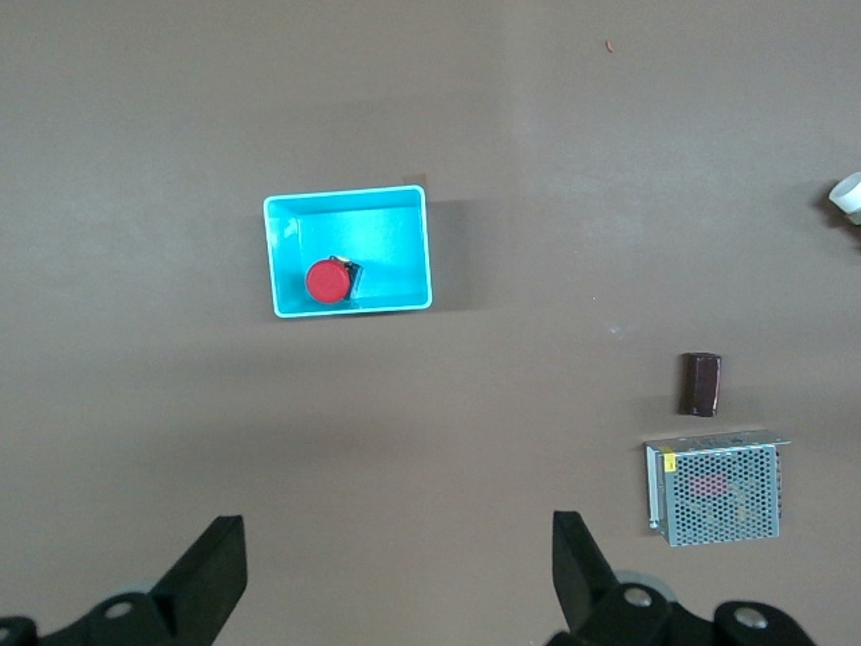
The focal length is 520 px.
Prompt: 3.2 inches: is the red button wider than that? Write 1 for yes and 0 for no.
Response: 0

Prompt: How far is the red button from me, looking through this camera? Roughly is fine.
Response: ~18 inches.

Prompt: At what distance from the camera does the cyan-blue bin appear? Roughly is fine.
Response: ~21 inches.

